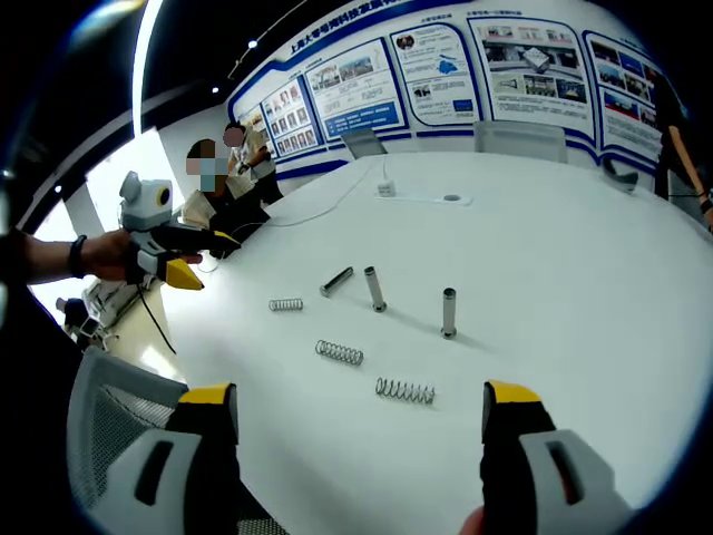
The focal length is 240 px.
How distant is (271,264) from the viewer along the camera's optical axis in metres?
0.444

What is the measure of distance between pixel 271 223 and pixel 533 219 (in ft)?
2.220

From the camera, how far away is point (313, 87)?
2.133 m

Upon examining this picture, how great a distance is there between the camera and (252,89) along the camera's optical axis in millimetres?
2619

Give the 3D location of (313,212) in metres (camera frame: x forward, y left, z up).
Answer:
(0.625, 0.132, 0.177)

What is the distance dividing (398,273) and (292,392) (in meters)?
0.205

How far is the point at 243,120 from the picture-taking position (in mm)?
3236

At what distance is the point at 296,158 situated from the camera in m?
3.114

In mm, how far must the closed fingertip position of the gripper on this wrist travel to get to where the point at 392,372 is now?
90

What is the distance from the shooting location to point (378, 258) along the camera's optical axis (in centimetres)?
36.3

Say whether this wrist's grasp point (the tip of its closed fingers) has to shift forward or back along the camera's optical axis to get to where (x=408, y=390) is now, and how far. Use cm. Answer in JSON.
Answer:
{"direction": "forward", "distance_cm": 5.7}

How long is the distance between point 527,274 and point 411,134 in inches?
88.28

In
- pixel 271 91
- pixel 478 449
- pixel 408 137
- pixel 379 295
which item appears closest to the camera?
pixel 478 449

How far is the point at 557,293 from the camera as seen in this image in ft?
0.690

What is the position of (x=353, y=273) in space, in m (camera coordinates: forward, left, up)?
(0.349, 0.011, 0.003)

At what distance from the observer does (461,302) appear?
0.251m

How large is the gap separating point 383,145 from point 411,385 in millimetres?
2564

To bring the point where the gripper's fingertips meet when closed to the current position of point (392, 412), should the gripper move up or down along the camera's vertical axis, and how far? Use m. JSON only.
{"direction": "down", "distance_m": 0.055}

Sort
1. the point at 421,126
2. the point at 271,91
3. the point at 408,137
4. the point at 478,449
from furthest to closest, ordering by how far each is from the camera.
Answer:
the point at 271,91 > the point at 408,137 > the point at 421,126 > the point at 478,449

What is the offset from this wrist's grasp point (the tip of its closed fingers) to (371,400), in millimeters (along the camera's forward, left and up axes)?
(63, -5, -50)

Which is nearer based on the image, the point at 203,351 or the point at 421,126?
the point at 203,351

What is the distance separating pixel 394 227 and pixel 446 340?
0.264 metres

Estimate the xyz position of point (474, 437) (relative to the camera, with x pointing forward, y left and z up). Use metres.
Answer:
(0.136, -0.088, -0.126)

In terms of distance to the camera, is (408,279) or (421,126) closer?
(408,279)

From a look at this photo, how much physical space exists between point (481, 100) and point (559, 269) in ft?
6.498

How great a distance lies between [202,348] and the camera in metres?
0.296
